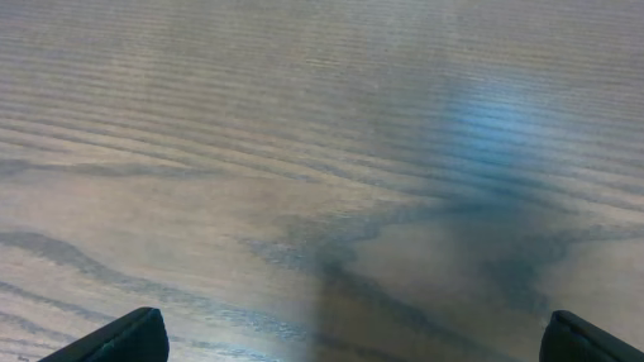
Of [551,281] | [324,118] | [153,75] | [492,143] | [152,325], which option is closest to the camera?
[152,325]

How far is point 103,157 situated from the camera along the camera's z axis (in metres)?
0.243

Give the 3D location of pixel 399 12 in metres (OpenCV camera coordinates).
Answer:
(0.050, -0.108, 0.262)

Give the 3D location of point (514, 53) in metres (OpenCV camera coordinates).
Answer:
(0.115, -0.076, 0.237)

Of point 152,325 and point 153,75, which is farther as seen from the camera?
point 153,75

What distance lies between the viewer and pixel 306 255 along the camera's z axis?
0.204 metres

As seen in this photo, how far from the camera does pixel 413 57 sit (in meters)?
0.245

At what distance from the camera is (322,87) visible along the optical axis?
0.244 m

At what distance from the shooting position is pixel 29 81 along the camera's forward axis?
275 mm

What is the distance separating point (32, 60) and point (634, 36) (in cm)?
38.1

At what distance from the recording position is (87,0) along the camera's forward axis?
0.301 m

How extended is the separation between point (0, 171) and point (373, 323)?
0.752 ft

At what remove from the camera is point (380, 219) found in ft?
0.677

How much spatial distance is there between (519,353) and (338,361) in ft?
0.261

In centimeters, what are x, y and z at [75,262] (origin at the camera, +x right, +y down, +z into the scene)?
(-12.7, 4.2, 21.9)

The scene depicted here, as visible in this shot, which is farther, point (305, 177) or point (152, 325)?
point (305, 177)

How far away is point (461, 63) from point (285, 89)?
0.105 metres

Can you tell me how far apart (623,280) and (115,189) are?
0.857 feet

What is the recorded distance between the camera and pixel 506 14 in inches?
9.86

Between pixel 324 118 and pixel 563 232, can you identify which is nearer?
pixel 563 232

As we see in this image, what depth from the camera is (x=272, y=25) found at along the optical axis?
0.270 m

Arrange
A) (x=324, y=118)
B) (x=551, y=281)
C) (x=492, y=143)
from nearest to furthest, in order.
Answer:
(x=551, y=281) → (x=492, y=143) → (x=324, y=118)

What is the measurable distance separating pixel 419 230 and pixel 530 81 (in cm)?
11.2
